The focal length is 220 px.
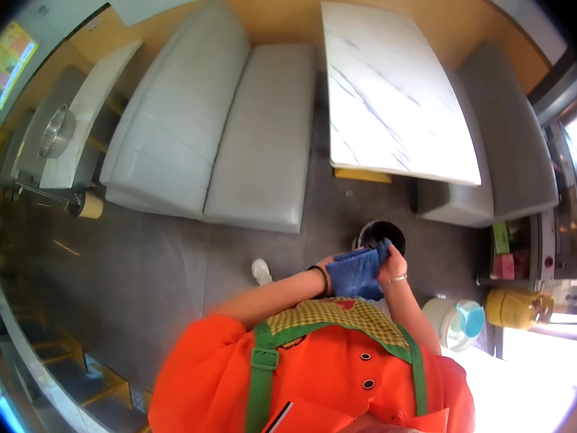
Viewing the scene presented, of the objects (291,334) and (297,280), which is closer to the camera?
(291,334)

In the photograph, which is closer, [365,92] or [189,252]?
[365,92]

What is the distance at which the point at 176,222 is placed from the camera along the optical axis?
1.315m

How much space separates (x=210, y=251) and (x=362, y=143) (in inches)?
41.17

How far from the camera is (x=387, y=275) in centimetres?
43.1

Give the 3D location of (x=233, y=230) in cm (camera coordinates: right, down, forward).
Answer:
(-31.2, 8.0, 123.0)

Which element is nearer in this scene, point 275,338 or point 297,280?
point 275,338

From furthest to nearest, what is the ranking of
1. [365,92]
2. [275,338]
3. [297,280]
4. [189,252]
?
[189,252] → [365,92] → [297,280] → [275,338]

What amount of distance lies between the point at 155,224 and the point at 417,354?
1617mm

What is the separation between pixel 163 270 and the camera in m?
1.373

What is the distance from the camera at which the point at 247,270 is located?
4.102 ft

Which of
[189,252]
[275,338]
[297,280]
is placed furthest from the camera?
[189,252]

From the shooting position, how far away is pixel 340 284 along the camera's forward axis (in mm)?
413

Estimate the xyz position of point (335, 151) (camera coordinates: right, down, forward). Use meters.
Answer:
(0.142, -0.198, 0.640)

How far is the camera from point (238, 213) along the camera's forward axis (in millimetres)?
960

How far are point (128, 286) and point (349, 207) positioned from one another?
1897 mm

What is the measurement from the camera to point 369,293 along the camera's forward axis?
546mm

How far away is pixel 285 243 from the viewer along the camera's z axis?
4.159 ft

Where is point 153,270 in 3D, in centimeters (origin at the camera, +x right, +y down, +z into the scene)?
(-101.3, 39.8, 139.7)

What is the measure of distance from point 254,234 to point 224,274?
1.037ft

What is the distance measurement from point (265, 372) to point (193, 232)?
1262 millimetres

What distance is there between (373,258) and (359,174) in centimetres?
90.2

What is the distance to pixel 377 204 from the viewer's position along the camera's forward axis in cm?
128.9
